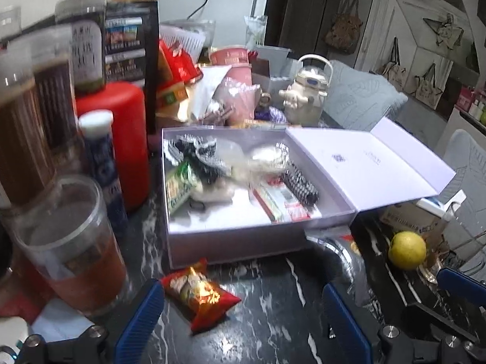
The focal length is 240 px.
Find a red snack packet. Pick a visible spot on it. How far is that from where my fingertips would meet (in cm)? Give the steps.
Where the fingertips would meet: pixel (240, 279), depth ≈ 13.1 cm
Red snack packet: pixel (188, 285), depth ≈ 20.6 cm
Ahead = object depth − fingertip depth = 20.6 − 13.1 = 7.5 cm
Right of the fingertips ≈ -4.7 cm
Down from the fingertips ≈ 2.6 cm
Straight-line distance = √(ahead² + right² + down²) = √(7.5² + (-4.7)² + 2.6²) = 9.2 cm
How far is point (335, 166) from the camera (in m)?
0.336
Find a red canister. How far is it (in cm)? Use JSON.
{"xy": [121, 98], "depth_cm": 20.4}
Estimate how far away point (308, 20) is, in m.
2.364
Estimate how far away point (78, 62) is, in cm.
15.8
